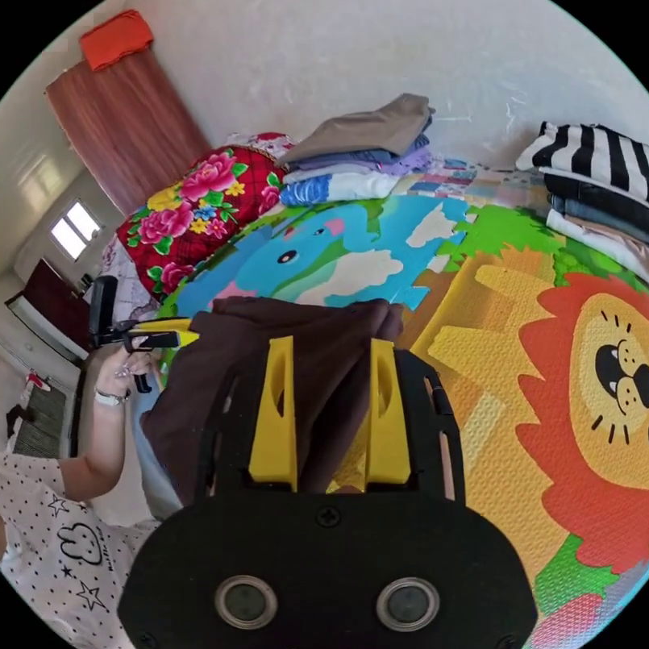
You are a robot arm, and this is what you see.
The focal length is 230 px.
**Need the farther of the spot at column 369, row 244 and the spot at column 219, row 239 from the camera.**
spot at column 219, row 239

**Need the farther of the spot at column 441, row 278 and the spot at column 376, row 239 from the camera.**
spot at column 376, row 239

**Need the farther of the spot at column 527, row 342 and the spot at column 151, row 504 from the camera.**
spot at column 151, row 504

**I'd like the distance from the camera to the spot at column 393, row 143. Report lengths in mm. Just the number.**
482

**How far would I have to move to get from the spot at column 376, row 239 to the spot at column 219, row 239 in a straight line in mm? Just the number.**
654

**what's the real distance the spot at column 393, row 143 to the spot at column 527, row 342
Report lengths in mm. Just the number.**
572

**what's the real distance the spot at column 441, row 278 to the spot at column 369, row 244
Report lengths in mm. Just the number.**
194

